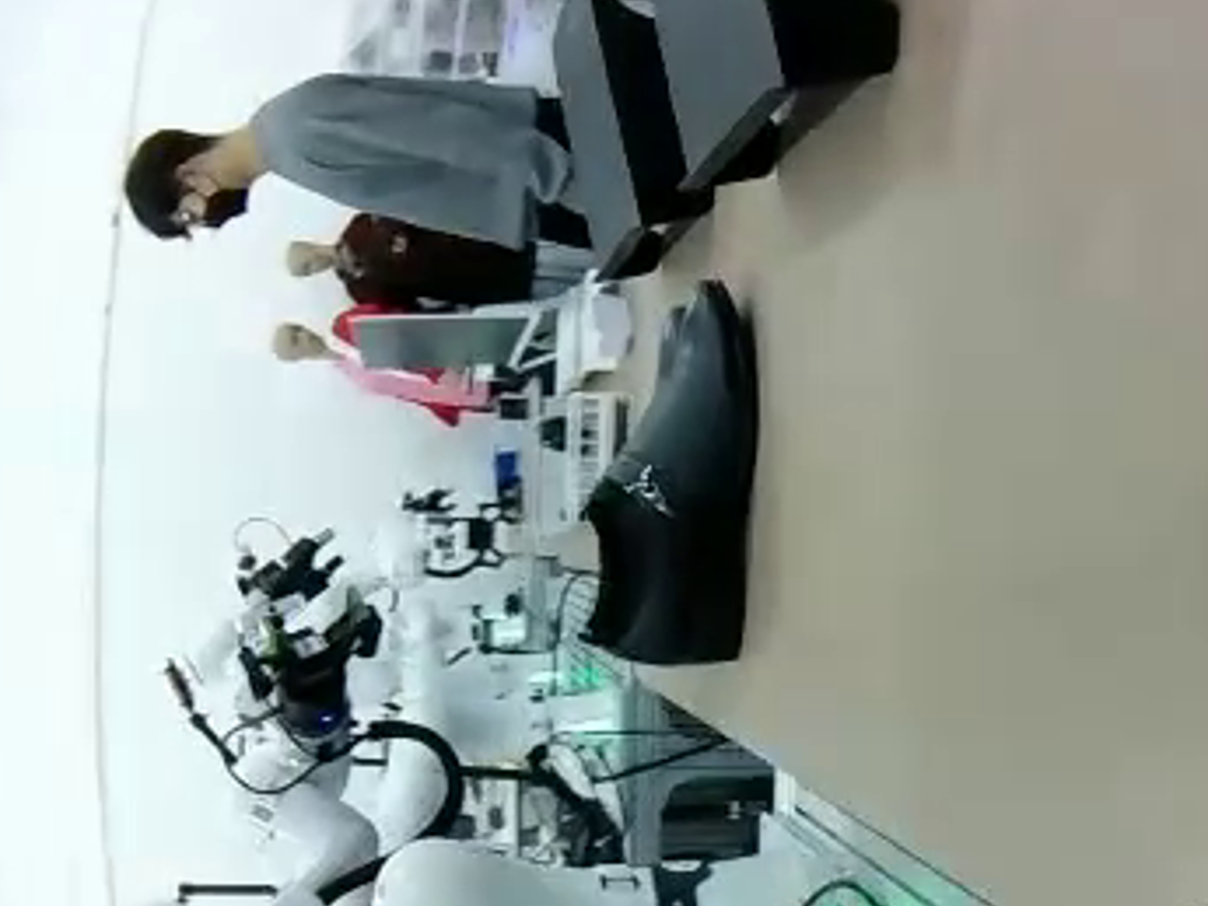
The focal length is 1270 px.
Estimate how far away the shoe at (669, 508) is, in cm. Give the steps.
Actual size ≈ 27.0 cm
Edge pixels: (657, 667), (687, 301)
Size in the image = √((687 - 657)² + (667 - 301)²) = 367 px
Depth = focal length · actual size / size in the image = 1270 · 27.0 / 367 = 93.4 cm
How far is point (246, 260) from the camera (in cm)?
478.8
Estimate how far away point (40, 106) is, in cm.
442.9
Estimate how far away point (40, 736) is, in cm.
447.5
